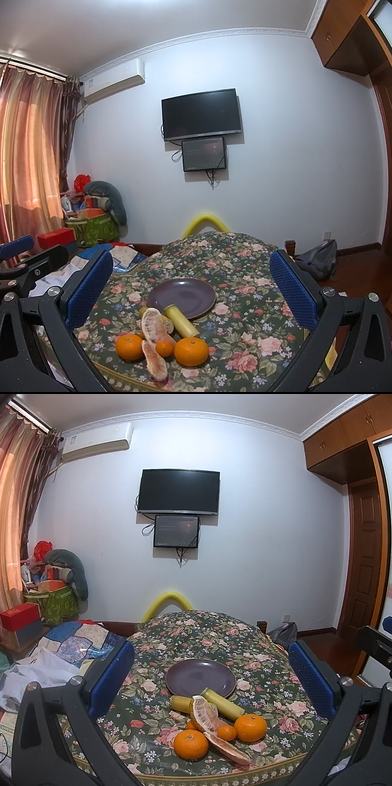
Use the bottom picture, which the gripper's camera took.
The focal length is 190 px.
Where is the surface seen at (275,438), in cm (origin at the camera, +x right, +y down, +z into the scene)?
(87.4, -176.6, 144.6)

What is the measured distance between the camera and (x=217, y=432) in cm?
142.4

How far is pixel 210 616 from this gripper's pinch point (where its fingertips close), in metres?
0.827

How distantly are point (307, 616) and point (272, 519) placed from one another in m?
1.230

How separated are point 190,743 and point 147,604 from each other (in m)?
1.587

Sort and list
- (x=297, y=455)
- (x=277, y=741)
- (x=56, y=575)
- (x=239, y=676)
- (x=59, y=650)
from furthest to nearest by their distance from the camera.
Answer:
(x=297, y=455) → (x=56, y=575) → (x=59, y=650) → (x=239, y=676) → (x=277, y=741)

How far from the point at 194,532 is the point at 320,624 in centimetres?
191.9

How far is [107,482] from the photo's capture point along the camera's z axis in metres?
1.478

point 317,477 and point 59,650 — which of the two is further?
point 317,477

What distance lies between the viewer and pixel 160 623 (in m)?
0.925

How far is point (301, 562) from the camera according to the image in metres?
1.777

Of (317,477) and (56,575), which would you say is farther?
(317,477)

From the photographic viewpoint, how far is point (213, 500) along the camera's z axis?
5.004ft

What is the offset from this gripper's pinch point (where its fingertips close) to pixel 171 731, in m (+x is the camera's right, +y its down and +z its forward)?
(-0.068, 0.254, 0.167)

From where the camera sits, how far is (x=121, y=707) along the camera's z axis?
1.096 ft

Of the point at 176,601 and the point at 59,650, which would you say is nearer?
the point at 59,650

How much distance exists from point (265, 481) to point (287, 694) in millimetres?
1883

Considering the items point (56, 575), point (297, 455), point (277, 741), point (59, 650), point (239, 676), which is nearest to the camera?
point (277, 741)

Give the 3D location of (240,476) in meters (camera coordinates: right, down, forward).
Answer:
(0.415, -1.126, 1.551)

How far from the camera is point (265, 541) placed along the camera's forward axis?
1706 millimetres

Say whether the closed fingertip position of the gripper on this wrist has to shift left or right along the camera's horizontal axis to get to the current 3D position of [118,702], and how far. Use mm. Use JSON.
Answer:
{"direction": "left", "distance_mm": 200}

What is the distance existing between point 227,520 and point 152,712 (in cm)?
164.6

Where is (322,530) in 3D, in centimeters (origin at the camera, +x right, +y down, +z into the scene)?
(145.3, -69.6, 171.2)

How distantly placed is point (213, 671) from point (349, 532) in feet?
7.803

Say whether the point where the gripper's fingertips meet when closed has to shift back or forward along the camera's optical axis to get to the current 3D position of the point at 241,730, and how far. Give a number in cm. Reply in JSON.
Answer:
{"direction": "forward", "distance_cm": 14.0}

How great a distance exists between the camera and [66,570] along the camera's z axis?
1430 millimetres

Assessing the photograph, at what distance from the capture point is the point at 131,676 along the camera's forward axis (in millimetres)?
455
